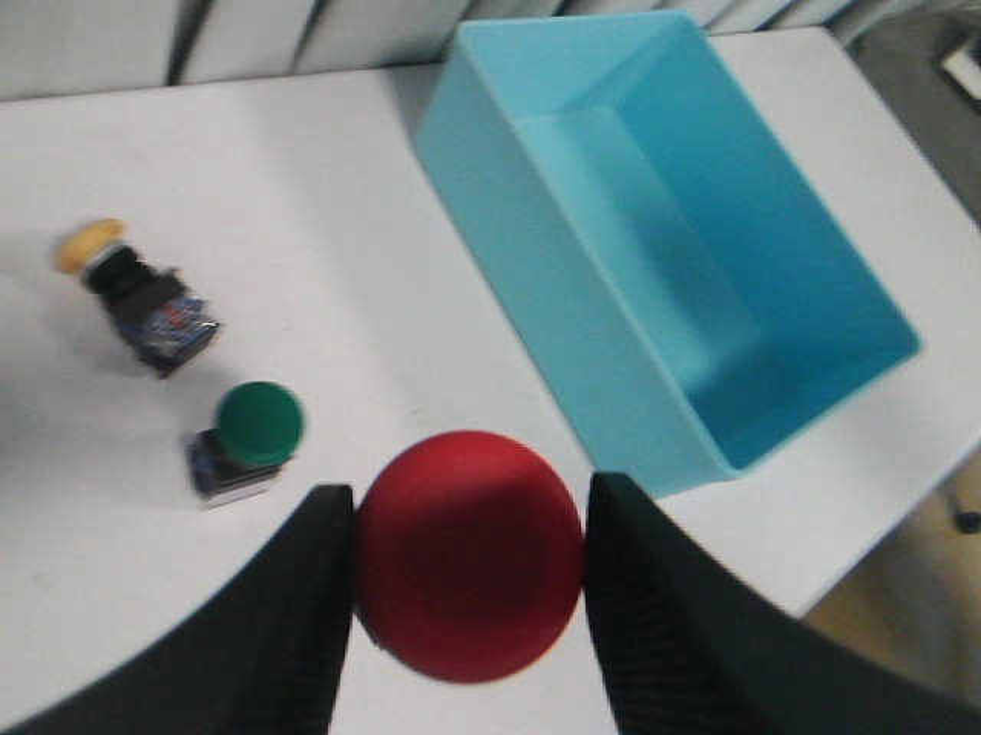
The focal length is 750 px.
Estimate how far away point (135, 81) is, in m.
0.451
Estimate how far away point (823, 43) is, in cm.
92.1
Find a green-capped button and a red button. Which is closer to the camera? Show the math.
Green-capped button: at (255, 437), depth: about 32.0 cm
Red button: at (469, 556), depth: about 11.3 cm
Comparison: 11.3 < 32.0
Closer to the camera: red button
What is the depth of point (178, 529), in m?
0.359
